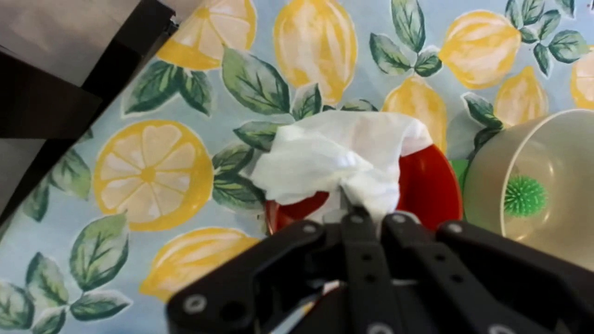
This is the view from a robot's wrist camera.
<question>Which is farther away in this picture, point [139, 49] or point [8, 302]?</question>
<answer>point [139, 49]</answer>
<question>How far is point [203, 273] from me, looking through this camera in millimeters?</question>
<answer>250 mm</answer>
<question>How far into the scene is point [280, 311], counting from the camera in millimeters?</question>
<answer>109 mm</answer>
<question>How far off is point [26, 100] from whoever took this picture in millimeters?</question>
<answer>454 mm</answer>
